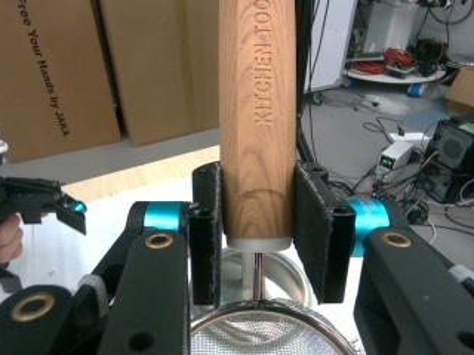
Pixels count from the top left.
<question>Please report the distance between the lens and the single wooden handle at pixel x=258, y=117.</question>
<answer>0.10 m</answer>
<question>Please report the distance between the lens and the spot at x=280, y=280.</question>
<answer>0.40 m</answer>
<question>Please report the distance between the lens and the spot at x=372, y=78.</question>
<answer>2.58 m</answer>
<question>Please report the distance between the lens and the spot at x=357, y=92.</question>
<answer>2.67 m</answer>
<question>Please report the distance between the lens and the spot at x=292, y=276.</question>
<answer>0.41 m</answer>
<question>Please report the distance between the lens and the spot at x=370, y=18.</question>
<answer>2.68 m</answer>
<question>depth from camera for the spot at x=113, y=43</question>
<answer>1.56 m</answer>
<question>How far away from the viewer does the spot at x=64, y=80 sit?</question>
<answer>1.62 m</answer>
